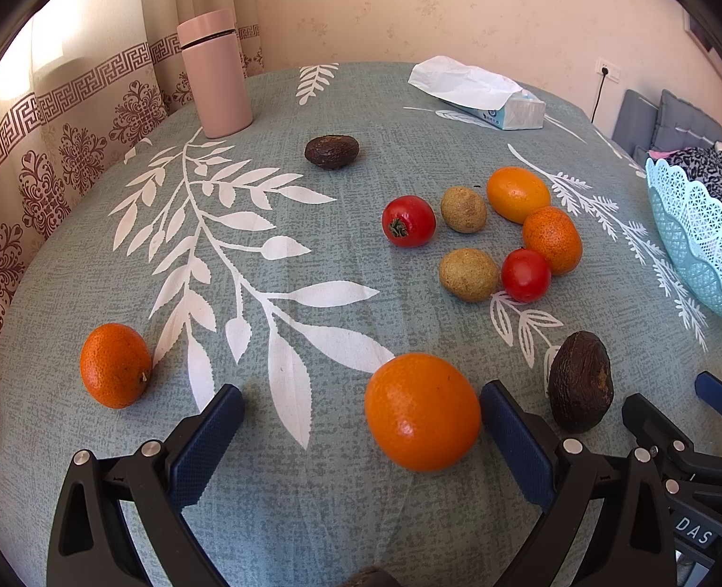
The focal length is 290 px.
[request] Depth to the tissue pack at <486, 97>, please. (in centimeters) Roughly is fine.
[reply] approx. 24 cm
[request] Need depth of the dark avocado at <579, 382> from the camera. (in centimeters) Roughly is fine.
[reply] approx. 8 cm
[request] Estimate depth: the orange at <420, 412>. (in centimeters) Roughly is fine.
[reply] approx. 8 cm
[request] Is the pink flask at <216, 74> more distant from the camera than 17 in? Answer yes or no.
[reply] no
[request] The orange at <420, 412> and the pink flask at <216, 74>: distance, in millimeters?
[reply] approx. 354 mm
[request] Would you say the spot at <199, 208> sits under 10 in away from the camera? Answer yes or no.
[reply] yes
